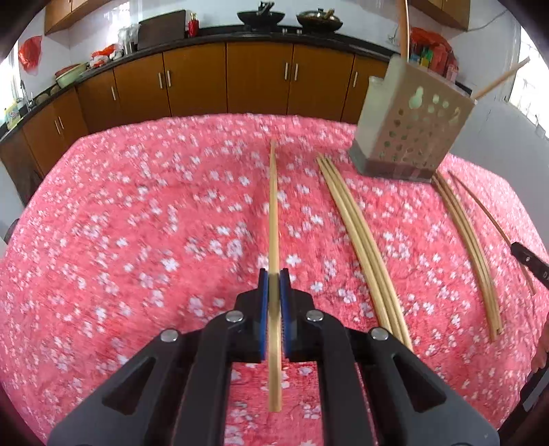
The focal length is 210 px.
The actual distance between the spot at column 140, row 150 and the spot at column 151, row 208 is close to 0.125 meters.
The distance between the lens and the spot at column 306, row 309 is 0.086 meters.
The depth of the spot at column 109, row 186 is 0.188 meters.
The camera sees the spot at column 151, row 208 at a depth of 0.173 meters.
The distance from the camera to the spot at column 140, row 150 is 0.234 meters.
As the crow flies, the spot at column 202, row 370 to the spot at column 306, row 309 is 0.052 meters.
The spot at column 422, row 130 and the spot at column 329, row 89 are 1.200 meters apart.
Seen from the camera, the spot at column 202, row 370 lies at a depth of 0.050 meters.
